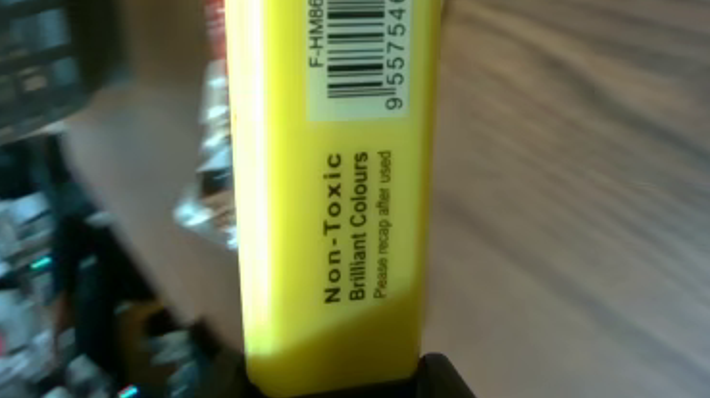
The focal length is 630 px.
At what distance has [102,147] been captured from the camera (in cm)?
63.4

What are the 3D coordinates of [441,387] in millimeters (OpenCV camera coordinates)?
(11, 24, 81)

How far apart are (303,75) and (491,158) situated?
0.144m

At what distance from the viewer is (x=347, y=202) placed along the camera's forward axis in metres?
0.074

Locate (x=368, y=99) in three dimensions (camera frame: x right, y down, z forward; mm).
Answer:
(2, -11, 70)

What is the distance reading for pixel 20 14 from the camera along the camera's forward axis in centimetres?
39.9

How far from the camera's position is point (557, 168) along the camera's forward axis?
7.24 inches

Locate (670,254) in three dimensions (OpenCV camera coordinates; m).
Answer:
(0.082, 0.014, 0.165)

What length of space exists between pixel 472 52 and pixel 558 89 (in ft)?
0.106

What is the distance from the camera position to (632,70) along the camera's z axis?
0.503 ft

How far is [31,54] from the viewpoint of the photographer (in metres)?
0.417

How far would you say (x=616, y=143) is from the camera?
165mm

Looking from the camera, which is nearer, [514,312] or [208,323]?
[514,312]

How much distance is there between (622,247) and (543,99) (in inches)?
1.84

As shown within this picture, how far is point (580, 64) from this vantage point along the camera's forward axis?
164 mm

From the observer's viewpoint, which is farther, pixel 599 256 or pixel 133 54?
pixel 133 54

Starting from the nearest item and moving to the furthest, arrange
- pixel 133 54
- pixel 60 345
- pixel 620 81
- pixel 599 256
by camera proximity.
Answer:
1. pixel 620 81
2. pixel 599 256
3. pixel 133 54
4. pixel 60 345

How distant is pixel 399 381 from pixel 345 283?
17mm

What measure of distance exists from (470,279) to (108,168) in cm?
51.9

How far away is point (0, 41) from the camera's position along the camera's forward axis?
0.399 meters

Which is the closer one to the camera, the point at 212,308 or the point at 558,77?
the point at 558,77

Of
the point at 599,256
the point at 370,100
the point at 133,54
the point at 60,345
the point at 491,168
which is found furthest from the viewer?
the point at 60,345
